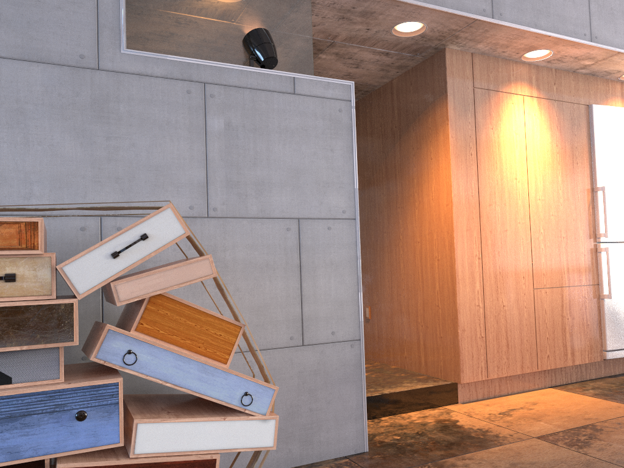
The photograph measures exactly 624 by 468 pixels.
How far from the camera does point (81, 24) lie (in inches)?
99.5

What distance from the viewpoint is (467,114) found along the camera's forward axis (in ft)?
13.8

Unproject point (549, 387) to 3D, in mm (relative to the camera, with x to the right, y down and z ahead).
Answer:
(1784, 1179, 4476)

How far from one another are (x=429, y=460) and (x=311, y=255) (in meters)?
1.28

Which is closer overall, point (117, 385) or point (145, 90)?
point (117, 385)

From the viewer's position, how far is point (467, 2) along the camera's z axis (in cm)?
362

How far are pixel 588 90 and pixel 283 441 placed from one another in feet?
13.3

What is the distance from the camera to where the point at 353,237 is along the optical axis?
3121 millimetres

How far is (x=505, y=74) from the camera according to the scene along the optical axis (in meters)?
4.41

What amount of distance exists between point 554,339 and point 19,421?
3.98m

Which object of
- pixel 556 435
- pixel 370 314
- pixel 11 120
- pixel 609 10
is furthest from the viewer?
pixel 370 314

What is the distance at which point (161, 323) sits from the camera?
1.96 metres

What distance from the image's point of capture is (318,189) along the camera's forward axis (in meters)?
3.04

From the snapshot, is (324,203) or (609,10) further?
(609,10)

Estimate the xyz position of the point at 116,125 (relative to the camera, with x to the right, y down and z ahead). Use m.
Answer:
(-1.04, -0.57, 2.57)

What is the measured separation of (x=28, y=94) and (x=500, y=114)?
11.0 ft

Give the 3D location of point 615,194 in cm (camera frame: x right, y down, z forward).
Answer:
(252, -47, 486)

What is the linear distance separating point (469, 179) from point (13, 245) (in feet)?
10.7

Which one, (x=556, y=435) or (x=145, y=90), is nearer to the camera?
(x=145, y=90)

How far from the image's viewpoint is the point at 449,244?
4119 millimetres

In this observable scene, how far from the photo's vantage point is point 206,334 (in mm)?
2030

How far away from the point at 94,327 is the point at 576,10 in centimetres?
403

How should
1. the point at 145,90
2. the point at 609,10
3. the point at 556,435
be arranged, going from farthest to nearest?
the point at 609,10 → the point at 556,435 → the point at 145,90
